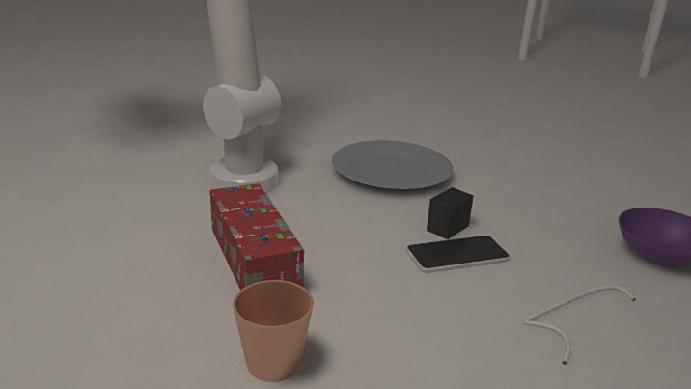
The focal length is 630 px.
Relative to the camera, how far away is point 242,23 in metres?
1.009

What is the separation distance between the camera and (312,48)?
2100 mm

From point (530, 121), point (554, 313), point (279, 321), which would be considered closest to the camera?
point (279, 321)

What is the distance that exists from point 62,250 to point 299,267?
36.4cm

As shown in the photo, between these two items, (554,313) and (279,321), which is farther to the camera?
(554,313)

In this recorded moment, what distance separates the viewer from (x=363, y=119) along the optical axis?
59.03 inches

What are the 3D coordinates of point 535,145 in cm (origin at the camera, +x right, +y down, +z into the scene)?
(42.2, -10.9, 140.1)

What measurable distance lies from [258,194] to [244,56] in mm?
235

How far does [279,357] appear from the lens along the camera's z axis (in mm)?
677

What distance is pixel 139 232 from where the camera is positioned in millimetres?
979

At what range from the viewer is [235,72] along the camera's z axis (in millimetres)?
1029

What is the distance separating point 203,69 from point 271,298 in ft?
4.034

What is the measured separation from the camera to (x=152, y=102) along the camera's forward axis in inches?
60.23

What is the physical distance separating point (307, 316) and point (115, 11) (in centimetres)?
218.0

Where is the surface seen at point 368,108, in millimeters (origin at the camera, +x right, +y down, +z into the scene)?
(57, -214, 1572)

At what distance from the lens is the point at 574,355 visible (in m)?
0.763
